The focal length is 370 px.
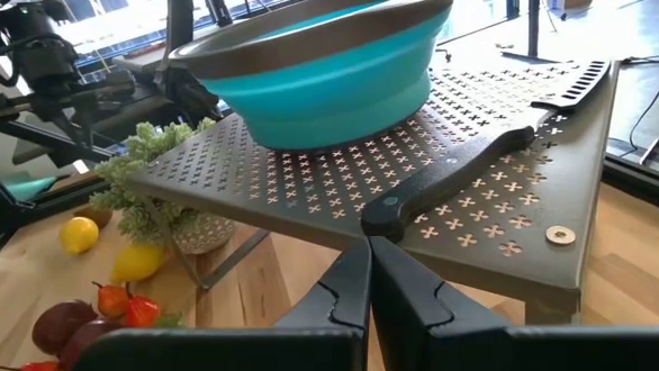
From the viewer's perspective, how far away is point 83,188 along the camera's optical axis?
26.38 inches

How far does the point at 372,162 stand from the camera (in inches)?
8.59

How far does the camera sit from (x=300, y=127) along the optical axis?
21.7 centimetres

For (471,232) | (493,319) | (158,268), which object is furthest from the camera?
(158,268)

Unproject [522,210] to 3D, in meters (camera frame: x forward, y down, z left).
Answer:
(0.148, 0.010, -0.080)

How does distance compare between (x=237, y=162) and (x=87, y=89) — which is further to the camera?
(x=87, y=89)

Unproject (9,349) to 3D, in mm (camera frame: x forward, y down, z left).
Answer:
(371, 165, 322)

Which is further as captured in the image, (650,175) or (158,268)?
(158,268)

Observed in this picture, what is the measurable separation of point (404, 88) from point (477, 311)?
17.6 centimetres

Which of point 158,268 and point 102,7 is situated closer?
point 158,268

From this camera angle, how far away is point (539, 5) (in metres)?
2.924

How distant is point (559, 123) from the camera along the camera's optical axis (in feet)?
0.643

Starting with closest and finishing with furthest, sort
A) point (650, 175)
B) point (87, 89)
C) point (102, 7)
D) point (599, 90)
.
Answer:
point (599, 90)
point (650, 175)
point (87, 89)
point (102, 7)

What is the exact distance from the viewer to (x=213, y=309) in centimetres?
34.3

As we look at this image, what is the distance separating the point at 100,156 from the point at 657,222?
2.442 feet

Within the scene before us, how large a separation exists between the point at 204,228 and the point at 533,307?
0.325 meters

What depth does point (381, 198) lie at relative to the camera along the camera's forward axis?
16.3 centimetres

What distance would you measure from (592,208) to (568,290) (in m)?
0.044

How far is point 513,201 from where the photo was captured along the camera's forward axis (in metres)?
0.154

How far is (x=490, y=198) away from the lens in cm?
16.0

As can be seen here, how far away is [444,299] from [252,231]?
1.263 ft

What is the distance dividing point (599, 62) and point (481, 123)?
94 millimetres

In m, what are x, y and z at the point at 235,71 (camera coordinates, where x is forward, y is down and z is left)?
(0.188, -0.059, 0.048)
